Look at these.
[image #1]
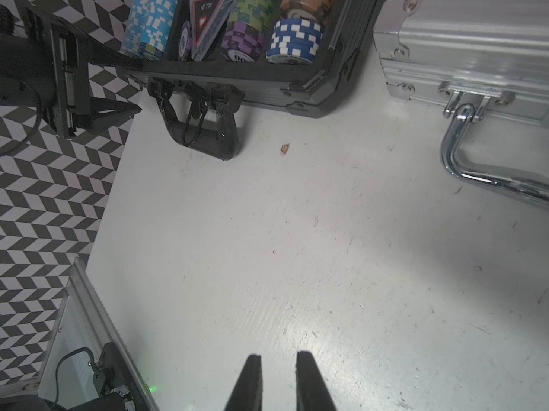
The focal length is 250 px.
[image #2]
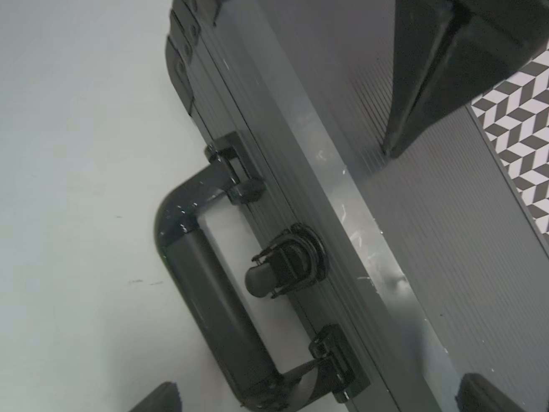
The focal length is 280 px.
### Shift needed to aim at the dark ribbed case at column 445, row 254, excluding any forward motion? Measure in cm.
Right 8.7 centimetres, up 0.1 centimetres.

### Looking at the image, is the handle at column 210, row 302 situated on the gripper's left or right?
Left.

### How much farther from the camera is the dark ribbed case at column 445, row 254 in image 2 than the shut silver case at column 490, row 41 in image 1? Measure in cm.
5.4 centimetres.

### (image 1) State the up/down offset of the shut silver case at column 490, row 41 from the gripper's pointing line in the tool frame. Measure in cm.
Up 10.4 centimetres.

